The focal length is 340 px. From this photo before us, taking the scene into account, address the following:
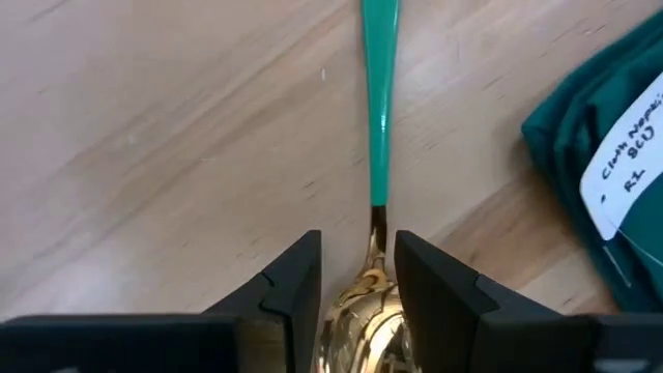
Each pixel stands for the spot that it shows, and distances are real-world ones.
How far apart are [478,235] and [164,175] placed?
109mm

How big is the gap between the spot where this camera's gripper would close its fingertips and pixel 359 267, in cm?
1.3

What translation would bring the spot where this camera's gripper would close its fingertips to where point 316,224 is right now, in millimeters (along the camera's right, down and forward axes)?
(-16, -7, 3)

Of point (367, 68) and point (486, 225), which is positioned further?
point (486, 225)

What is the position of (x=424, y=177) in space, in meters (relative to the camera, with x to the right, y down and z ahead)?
(0.031, -0.004, 0.114)

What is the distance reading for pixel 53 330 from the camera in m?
0.034

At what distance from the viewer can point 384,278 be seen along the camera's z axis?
0.374 ft

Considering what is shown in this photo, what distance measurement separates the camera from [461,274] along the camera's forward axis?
0.245ft

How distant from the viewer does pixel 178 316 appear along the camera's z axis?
35mm

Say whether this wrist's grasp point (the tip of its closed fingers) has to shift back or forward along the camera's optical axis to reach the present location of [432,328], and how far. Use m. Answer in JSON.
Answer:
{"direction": "back", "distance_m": 0.033}

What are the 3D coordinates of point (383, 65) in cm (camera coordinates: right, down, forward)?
(1.5, -3.7, 9.9)

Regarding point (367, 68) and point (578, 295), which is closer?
point (367, 68)

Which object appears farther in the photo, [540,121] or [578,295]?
[578,295]

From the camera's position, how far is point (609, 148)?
10.1cm

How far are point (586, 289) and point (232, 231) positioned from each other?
5.72 inches

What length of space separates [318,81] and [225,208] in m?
0.049

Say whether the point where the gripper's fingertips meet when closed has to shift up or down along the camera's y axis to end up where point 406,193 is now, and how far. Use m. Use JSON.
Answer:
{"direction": "up", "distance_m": 0.018}

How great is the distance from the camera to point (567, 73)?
111 mm

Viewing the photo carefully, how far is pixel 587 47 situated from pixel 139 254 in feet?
0.531

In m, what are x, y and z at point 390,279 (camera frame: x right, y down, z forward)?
(0.019, 0.031, 0.116)

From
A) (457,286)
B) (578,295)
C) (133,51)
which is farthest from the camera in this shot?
(578,295)

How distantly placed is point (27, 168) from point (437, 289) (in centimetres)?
11.5

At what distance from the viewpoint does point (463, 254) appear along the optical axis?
12.5 centimetres

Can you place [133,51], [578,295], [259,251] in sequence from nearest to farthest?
[133,51] → [259,251] → [578,295]

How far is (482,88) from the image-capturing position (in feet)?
0.357

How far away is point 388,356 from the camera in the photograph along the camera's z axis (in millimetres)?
105
